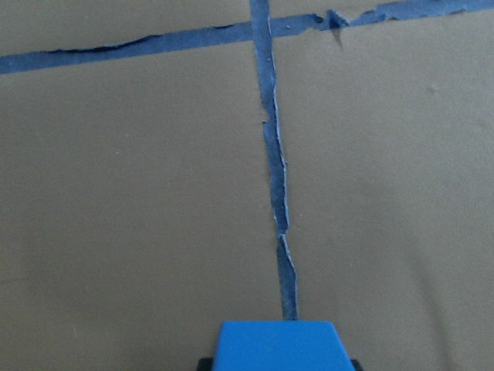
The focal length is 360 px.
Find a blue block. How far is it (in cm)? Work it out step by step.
Pixel: (287, 345)
Edge pixels: (218, 345), (342, 345)
Apparent size = 342 - 218 = 124 px
Physical size ~ 4.4 cm
Depth = focal length * physical size / apparent size = 360 * 4.4 / 124 = 12.8 cm
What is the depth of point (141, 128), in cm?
18.4
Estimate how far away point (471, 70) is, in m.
0.176
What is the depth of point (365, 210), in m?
0.175
